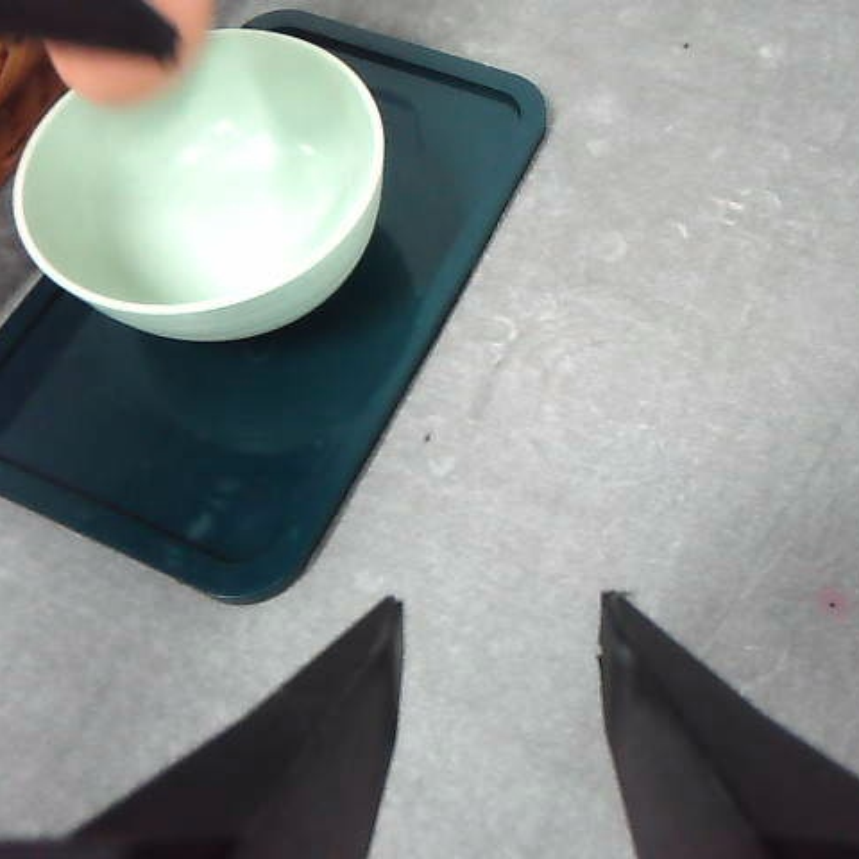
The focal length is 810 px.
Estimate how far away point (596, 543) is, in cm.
29.6
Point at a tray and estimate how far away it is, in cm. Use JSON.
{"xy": [206, 460], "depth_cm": 31.0}
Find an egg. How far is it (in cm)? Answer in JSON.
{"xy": [119, 70], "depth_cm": 22.0}
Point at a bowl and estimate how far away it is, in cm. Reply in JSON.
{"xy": [206, 210], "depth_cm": 34.4}
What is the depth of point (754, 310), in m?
0.334
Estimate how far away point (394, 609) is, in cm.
12.1
